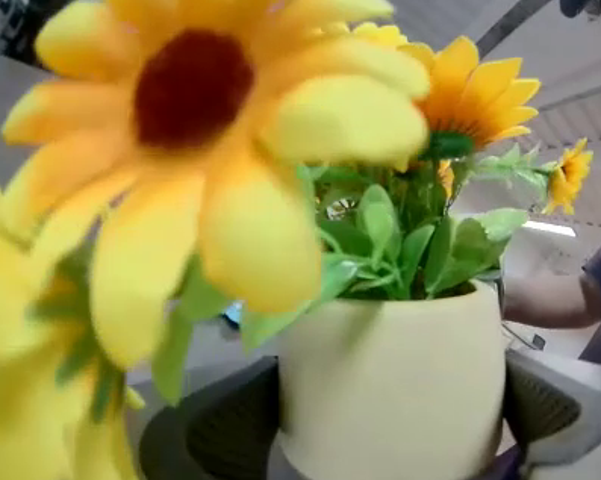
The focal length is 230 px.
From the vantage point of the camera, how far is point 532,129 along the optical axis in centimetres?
149.8

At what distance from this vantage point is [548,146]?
1432 mm

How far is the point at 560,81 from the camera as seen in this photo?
0.665m

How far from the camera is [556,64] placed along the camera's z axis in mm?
612
